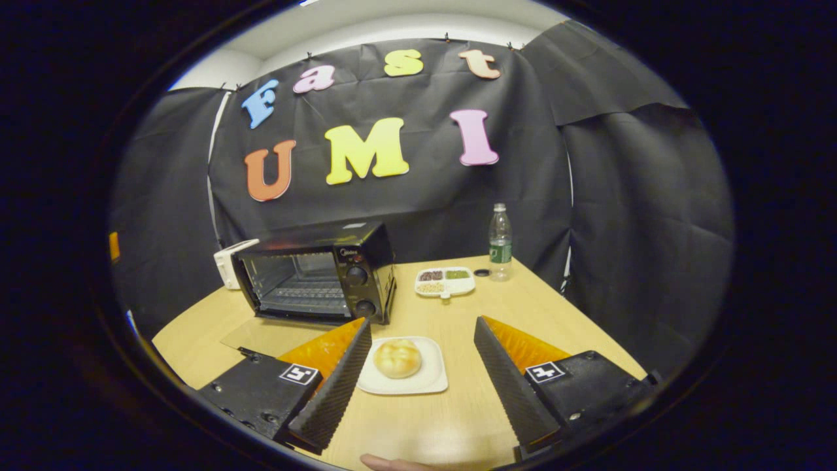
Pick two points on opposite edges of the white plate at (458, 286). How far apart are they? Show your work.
Physical size ≈ 16.2 cm
Opposite edges: (415, 284), (473, 278)
Size in pixels = √((473 − 415)² + (284 − 278)²) = 58 px
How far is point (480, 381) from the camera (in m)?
0.228
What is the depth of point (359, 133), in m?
0.766
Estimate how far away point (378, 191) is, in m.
0.816
